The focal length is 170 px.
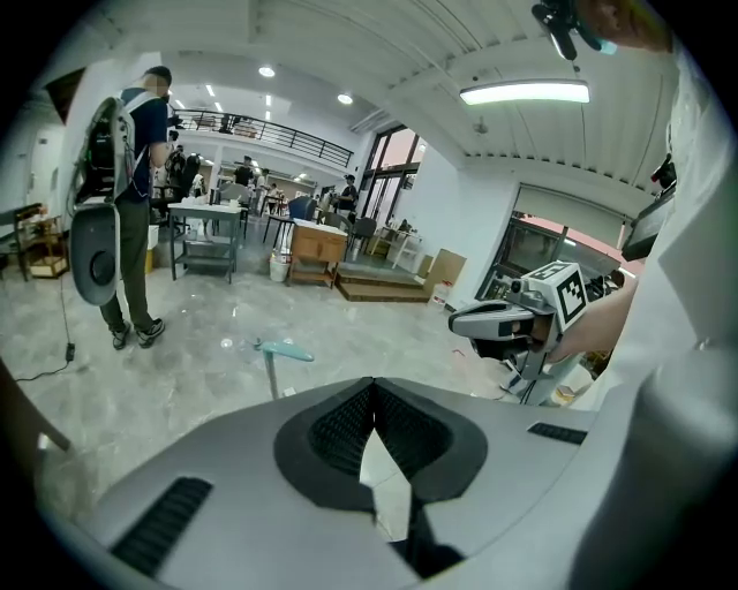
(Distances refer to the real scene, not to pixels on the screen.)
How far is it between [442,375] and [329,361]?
997 mm

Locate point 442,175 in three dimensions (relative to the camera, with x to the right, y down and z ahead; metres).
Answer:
(1.576, -2.634, 3.293)

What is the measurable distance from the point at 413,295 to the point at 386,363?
5.534 ft

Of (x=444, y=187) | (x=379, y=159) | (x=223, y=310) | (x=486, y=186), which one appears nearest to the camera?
(x=223, y=310)

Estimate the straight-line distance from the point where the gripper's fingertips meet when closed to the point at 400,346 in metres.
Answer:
1.64

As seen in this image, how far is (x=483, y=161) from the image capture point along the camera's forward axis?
102.27 inches

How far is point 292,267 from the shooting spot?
206.7 cm

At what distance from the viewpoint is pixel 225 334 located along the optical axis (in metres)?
1.03

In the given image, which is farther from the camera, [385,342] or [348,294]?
[348,294]

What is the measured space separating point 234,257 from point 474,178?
4.26 metres

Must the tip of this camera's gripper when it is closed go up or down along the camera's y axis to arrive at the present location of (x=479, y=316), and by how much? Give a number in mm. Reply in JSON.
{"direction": "up", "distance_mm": 24}

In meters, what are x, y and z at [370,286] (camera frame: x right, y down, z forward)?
(-0.010, -0.109, 2.607)

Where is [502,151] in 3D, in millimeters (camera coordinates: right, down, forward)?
(2332, -2543, 2139)

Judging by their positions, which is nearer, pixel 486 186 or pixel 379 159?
pixel 486 186

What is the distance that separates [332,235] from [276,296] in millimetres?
968

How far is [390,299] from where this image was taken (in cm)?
254.7

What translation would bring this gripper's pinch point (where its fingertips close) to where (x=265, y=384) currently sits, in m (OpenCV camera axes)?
(-0.616, 0.471, 0.738)

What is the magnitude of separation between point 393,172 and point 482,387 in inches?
212.33

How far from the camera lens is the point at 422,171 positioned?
3659mm

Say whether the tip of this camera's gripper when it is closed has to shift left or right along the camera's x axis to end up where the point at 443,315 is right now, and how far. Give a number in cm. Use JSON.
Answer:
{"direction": "right", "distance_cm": 120.8}

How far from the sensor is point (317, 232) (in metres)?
1.92

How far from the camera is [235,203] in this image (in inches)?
60.71

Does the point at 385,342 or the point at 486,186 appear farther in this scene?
the point at 486,186

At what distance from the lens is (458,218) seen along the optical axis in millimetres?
3076

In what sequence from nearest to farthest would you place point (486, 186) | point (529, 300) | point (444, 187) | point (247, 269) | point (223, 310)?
point (529, 300) < point (223, 310) < point (247, 269) < point (486, 186) < point (444, 187)

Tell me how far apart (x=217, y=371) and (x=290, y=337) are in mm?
581

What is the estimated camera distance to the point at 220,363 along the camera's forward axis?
2.698 ft
